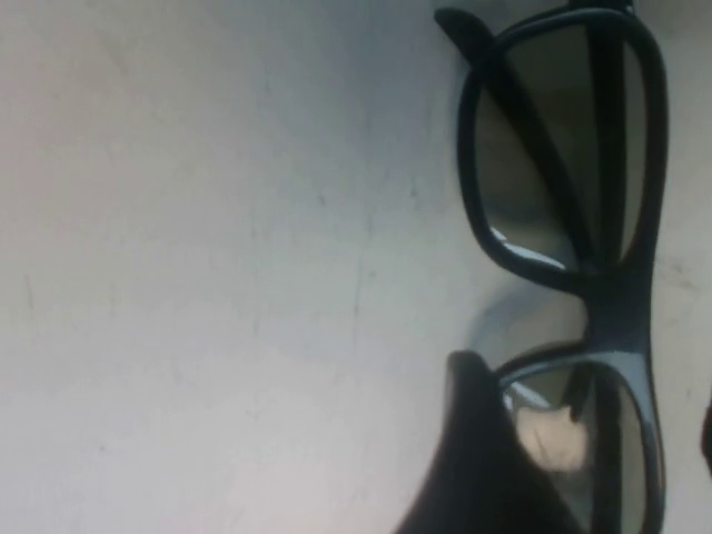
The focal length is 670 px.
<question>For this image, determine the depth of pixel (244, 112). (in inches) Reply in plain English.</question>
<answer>From the viewpoint of this photo, pixel (244, 112) is 6.8 inches away.</answer>
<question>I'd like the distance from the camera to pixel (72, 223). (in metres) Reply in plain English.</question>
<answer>Pixel (72, 223) sits 0.173 metres from the camera.</answer>
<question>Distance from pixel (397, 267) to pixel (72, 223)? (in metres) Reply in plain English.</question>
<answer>In the real scene, pixel (72, 223) and pixel (397, 267) are separated by 0.085 metres, point to point.</answer>
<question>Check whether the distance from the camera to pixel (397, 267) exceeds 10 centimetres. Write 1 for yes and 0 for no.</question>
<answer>1</answer>
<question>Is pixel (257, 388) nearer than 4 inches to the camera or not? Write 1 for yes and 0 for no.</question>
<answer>0</answer>
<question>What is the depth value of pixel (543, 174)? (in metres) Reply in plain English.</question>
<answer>From where the picture was taken, pixel (543, 174) is about 0.184 metres away.</answer>
